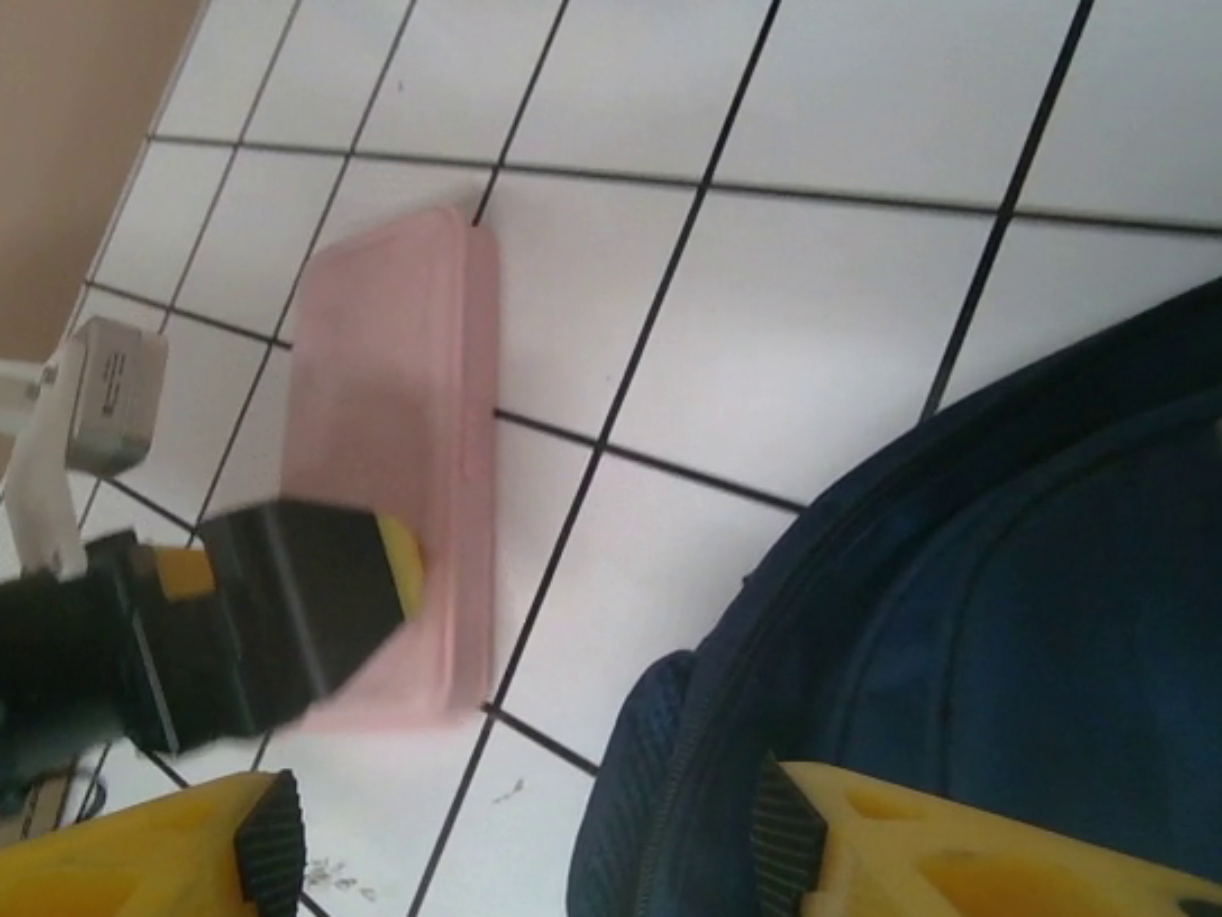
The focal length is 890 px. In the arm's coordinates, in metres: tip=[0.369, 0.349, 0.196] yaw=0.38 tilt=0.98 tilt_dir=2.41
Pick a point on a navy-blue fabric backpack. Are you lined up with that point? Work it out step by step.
Navy-blue fabric backpack: pixel (985, 625)
Going straight down, the gripper lands at: (901, 823)
Gap right in the picture ≈ 0.032 m
Gap up in the picture ≈ 0.042 m
Picture right, in the arm's axes = (cos(yaw), sin(yaw)) = (cos(0.38), sin(0.38)) = (0.929, 0.371)
Picture up, in the arm's axes = (-sin(yaw), cos(yaw)) = (-0.371, 0.929)
Move = gap right * picture right + gap up * picture up = 0.032 * (0.929, 0.371) + 0.042 * (-0.371, 0.929) = (0.014, 0.051) m
New position = tip + move = (0.369, 0.349) + (0.014, 0.051) = (0.383, 0.400) m
Length of the move = sqrt(0.014^2 + 0.051^2) = 0.053 m
Lined up (within 0.02 m)? 0.053 >= 0.02, so no
